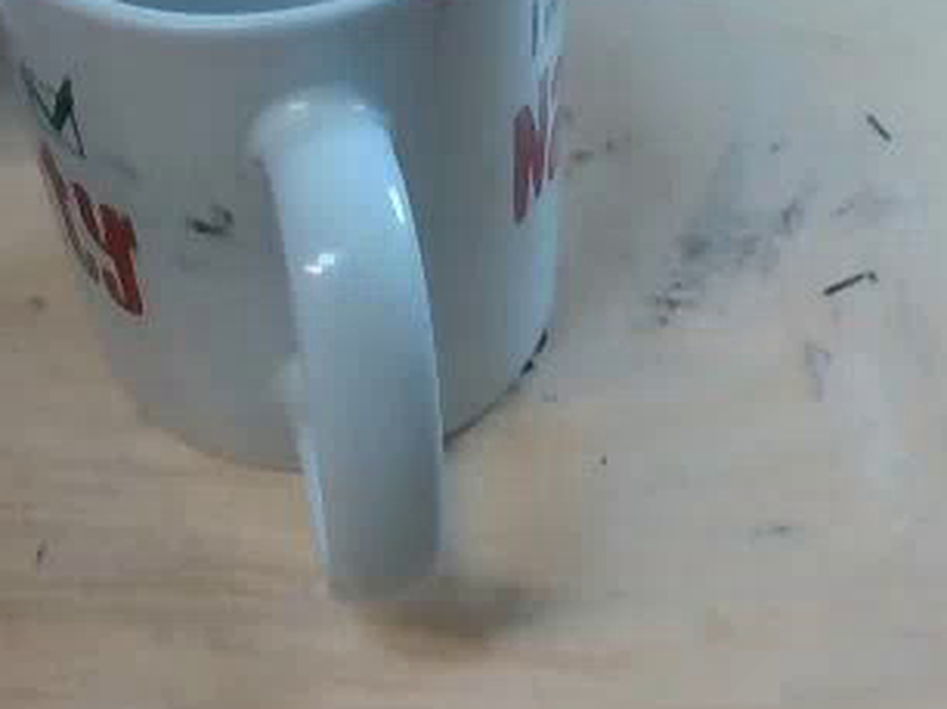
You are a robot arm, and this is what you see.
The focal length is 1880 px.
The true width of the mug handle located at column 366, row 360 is 1.7 cm.
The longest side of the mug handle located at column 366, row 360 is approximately 6.8 cm.
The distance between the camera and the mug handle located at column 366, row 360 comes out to 23.2 cm.
